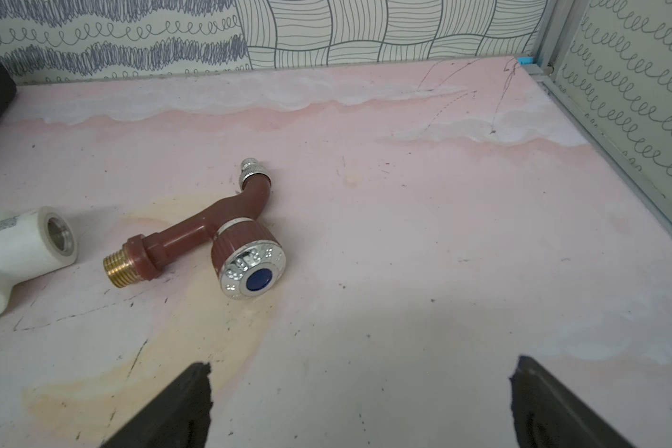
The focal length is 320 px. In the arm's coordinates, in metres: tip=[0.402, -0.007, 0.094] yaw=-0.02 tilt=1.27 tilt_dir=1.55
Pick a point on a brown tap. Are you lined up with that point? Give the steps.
Brown tap: at (246, 252)
Spot straight below the gripper: (360, 438)
Error right in the picture ≈ -0.061 m
Error up in the picture ≈ 0.071 m
Picture right, in the arm's axes = (cos(yaw), sin(yaw)) = (cos(-0.02), sin(-0.02)) = (1.000, -0.020)
Picture up, in the arm's axes = (-sin(yaw), cos(yaw)) = (0.020, 1.000)
Move = error right · picture right + error up · picture up = -0.061 · (1.000, -0.020) + 0.071 · (0.020, 1.000) = (-0.060, 0.072) m
Target = tip + move = (0.402, -0.007) + (-0.060, 0.072) = (0.342, 0.065) m
Length of the move = √((-0.060)² + 0.072²) = 0.094 m
Lined up (within 0.02 m)? 0.094 ≥ 0.02, so no
